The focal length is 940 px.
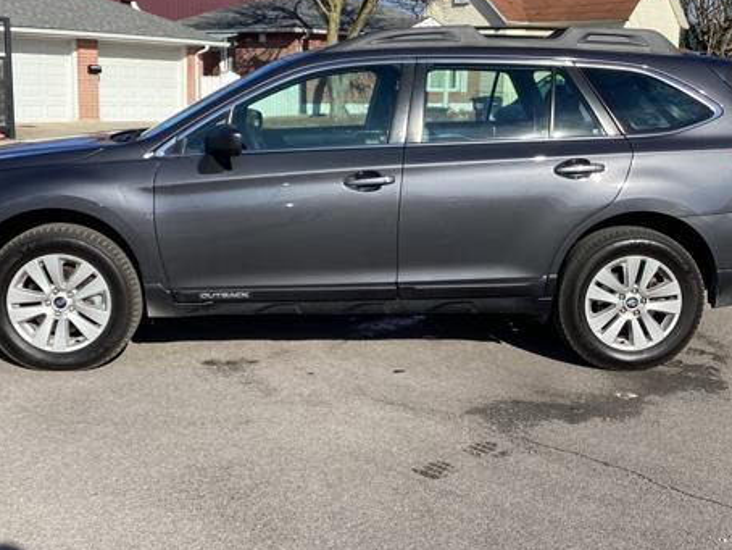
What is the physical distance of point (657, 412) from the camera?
4.73 metres

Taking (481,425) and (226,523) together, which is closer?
(226,523)

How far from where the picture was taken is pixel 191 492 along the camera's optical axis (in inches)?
148

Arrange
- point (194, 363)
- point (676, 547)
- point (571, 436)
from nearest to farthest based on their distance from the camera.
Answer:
point (676, 547) → point (571, 436) → point (194, 363)

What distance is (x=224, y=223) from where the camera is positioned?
495 cm

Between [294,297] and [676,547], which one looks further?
[294,297]

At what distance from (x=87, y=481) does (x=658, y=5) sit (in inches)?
1429

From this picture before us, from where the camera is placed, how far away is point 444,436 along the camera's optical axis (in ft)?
14.3

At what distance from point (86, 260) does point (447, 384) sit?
2.04 metres

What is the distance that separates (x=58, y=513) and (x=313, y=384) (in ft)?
5.63

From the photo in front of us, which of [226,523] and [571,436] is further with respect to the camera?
[571,436]

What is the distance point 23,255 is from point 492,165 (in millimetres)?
2549

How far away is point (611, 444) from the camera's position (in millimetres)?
4316

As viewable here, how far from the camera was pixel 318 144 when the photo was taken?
16.8ft

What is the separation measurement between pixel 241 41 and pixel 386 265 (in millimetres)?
30095

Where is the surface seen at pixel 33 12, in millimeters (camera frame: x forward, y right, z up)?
(25944, -9327, 7361)

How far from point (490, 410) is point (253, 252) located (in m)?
1.49

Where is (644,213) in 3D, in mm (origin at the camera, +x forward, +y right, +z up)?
(5177, 1536, 339)

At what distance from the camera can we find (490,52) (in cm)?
526

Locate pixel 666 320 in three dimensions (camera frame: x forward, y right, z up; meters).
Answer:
(5.26, 1.68, -0.25)

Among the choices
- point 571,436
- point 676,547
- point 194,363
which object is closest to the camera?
point 676,547

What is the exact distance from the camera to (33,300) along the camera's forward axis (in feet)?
16.5

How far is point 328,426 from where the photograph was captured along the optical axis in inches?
175
